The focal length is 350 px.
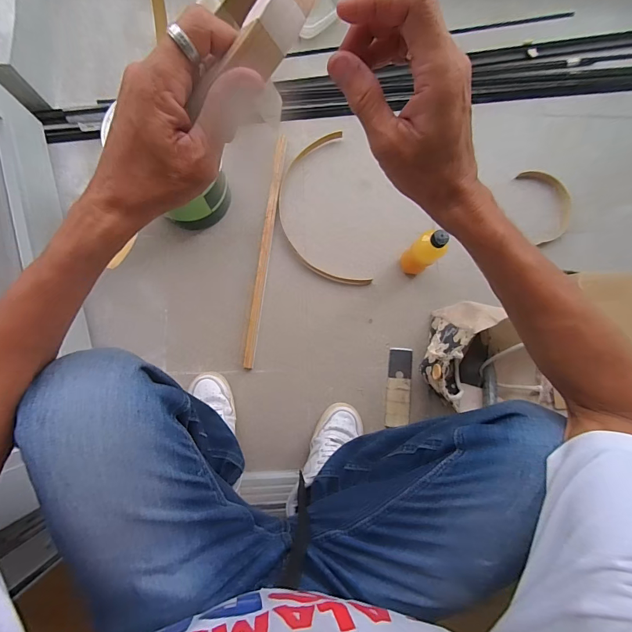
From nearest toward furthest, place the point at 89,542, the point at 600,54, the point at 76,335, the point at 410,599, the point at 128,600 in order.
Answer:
the point at 89,542 < the point at 128,600 < the point at 410,599 < the point at 76,335 < the point at 600,54

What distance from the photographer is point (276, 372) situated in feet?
2.462

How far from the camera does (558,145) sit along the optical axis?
2.877ft

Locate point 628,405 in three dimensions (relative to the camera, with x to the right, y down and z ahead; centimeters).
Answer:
(25.2, 7.2, 28.1)

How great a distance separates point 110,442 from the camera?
9.70 inches

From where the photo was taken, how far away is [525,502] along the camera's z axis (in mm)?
298

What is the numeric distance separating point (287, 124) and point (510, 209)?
57.8 centimetres

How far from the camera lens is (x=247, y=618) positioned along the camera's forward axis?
26.7 centimetres

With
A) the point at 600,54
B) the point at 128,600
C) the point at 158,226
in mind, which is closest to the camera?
the point at 128,600

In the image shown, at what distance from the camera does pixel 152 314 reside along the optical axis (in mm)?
742

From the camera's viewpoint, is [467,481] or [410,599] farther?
[410,599]

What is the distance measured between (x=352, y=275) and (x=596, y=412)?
1.780ft

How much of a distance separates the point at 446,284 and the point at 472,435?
47.5 cm

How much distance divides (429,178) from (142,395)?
26.3cm

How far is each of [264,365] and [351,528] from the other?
396 millimetres

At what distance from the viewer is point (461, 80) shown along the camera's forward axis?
7.91 inches

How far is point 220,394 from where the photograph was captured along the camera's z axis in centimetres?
68.7

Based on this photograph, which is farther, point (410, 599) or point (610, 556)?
point (410, 599)

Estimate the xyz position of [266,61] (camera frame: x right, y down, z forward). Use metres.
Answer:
(-0.029, -0.148, 0.203)

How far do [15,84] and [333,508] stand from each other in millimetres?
995

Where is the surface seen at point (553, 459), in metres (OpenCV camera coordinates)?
(0.196, 0.118, 0.287)

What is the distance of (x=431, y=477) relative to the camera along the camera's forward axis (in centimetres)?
35.8
